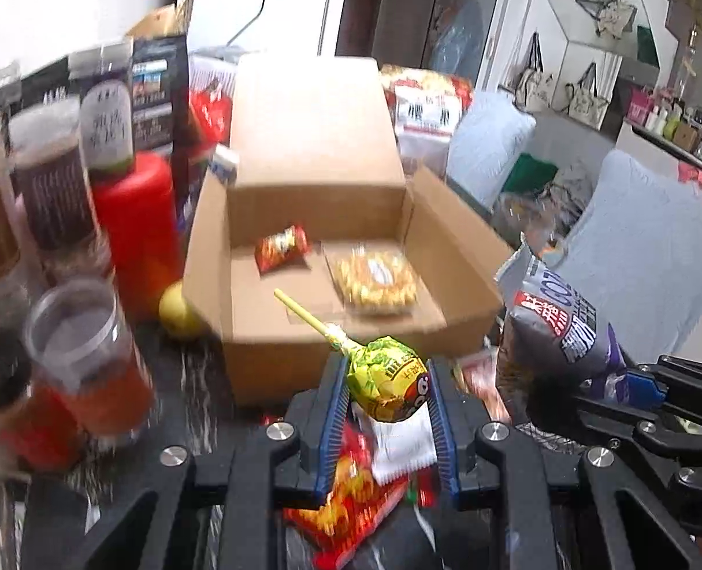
How far is the spot at pixel x=620, y=274 from me, looking through this camera in millimetres?
619 mm
Tell me if the spot at pixel x=660, y=238 is beyond 200 mm from the camera. (yes/no)
yes
What's the depth of the spot at pixel x=529, y=36 in this frame in millimetres?
1565 mm
I want the depth gap: how far behind the spot at pixel x=405, y=526 is the spot at pixel x=557, y=171 in millimetres?
1726 mm
Quick sanity check: the spot at pixel x=118, y=315 more than 400 mm out from the camera? (yes/no)
no
what is distance of the spot at pixel x=399, y=287 to the camera
Use millimetres.
380 mm
The spot at pixel x=399, y=287 from the spot at pixel x=118, y=315, distance in millimetres?
276 mm
